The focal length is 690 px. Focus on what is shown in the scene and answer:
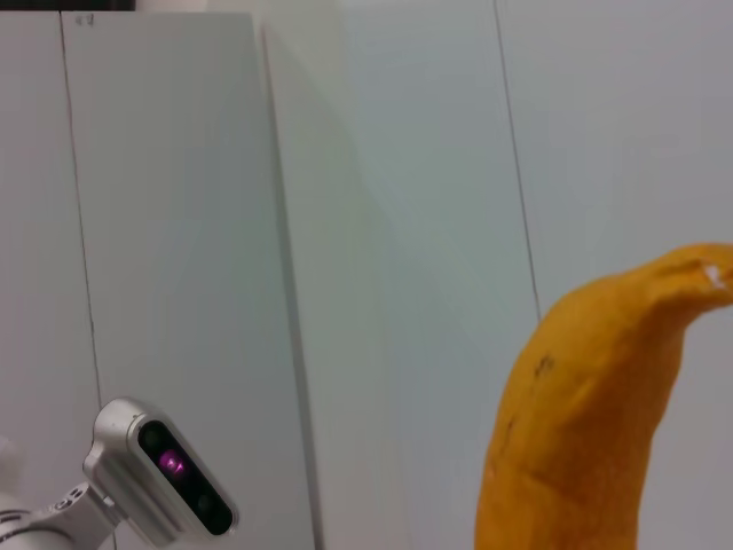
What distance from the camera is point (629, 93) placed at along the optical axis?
1.569ft

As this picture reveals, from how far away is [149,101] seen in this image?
1394 millimetres

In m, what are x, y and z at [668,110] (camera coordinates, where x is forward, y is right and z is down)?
(0.449, 0.189, -0.107)

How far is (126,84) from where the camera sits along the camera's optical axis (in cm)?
139.0

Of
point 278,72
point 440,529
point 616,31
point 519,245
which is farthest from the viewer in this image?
point 278,72

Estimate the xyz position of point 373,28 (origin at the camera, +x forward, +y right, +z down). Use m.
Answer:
(0.872, -0.001, -0.312)

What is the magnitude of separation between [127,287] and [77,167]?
25.1cm

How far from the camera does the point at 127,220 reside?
1.361 m

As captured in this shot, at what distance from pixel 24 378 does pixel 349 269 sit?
68.4 cm

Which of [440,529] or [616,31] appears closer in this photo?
[616,31]

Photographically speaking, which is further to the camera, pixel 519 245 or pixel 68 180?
pixel 68 180

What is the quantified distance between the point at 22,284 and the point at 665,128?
3.975ft

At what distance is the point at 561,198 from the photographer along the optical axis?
0.557 metres

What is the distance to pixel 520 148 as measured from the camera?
60.2 cm

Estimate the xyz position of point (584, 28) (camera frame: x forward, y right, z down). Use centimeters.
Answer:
(51.3, 15.4, -18.3)

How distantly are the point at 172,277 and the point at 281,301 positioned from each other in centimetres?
21.6

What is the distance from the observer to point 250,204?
140.8 centimetres

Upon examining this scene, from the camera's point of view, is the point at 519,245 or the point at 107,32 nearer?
the point at 519,245

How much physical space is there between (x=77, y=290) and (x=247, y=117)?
47.7 centimetres

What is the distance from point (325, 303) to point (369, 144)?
1.151ft

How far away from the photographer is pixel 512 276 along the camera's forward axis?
63.4cm

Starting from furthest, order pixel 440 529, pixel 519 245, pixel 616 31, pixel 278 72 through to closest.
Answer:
1. pixel 278 72
2. pixel 440 529
3. pixel 519 245
4. pixel 616 31

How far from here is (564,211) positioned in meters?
0.555
